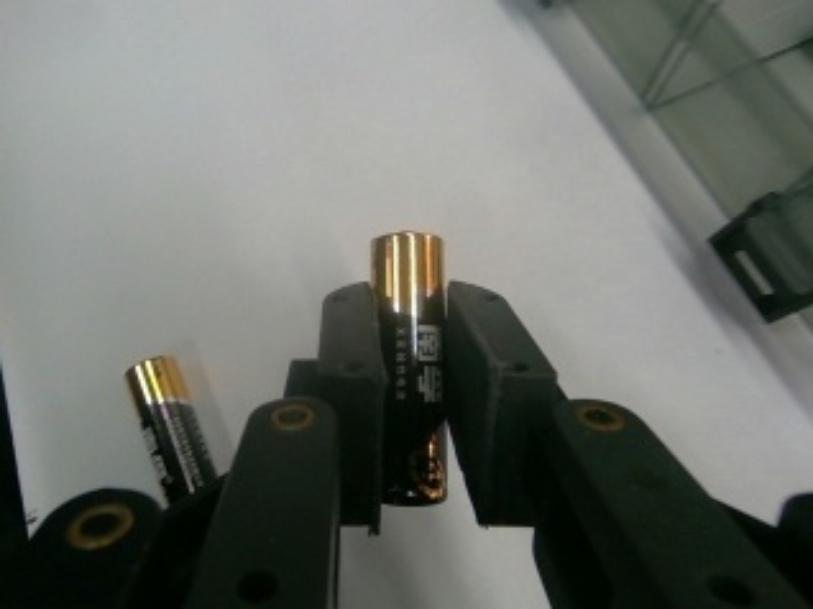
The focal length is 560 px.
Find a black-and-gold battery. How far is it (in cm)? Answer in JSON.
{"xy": [407, 252], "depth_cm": 10.5}
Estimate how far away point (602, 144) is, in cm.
16.8
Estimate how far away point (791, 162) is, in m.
0.12
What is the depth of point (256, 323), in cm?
16.2
